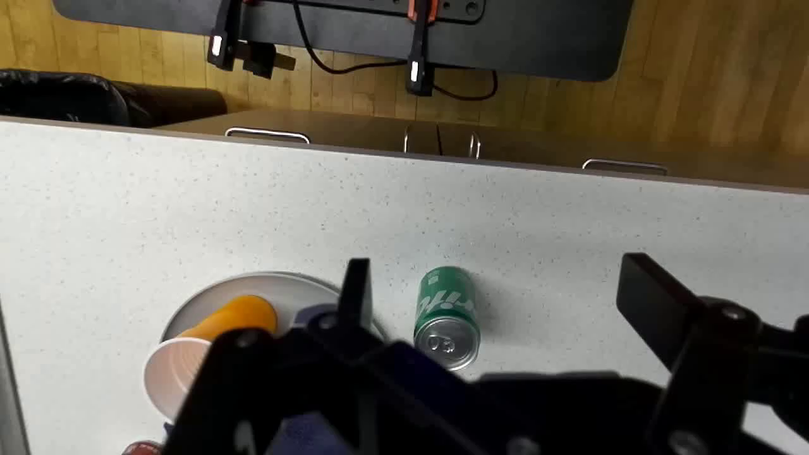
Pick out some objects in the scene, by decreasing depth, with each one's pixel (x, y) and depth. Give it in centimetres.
1. black trash bin: [77, 97], 79.3 cm
2. gray plate: [289, 293], 48.3 cm
3. orange cup: [170, 369], 39.4 cm
4. green soda can: [446, 329], 37.7 cm

